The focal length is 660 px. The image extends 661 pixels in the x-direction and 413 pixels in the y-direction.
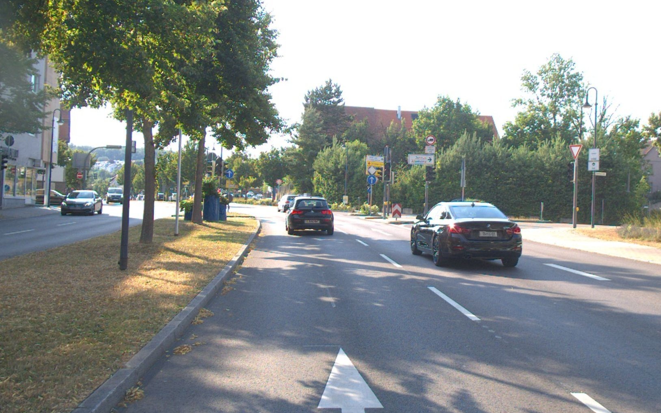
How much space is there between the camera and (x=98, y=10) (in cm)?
802

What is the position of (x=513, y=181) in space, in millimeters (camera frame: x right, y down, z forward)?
(15791, -2053, 56144)

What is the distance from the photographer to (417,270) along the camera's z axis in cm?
1355

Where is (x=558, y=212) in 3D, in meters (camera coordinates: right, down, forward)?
(19.03, 0.48, 54.31)

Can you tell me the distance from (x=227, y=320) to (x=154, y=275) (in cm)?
394

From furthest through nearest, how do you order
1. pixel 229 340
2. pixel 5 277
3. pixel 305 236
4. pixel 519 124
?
pixel 519 124 > pixel 305 236 > pixel 5 277 > pixel 229 340

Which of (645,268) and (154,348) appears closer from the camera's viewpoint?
(154,348)

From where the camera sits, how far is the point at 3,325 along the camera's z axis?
22.5 ft

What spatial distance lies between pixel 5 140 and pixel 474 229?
35.0 m

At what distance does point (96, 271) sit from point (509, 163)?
160 feet

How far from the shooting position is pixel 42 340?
20.5 ft

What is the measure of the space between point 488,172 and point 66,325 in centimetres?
5314

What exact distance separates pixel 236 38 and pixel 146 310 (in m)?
9.63

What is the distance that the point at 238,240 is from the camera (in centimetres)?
1984

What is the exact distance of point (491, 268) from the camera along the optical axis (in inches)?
561

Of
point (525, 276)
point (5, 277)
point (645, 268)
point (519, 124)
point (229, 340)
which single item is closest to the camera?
point (229, 340)

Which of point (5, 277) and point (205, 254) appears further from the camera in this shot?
point (205, 254)

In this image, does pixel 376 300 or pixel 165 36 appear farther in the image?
pixel 376 300

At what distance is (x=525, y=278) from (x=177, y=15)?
27.2 ft

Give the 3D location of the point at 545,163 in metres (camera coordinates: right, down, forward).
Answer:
(17.92, -3.43, 54.23)

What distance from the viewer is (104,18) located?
8438mm

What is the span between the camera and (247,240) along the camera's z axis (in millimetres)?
20018

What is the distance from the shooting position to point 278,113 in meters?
30.1
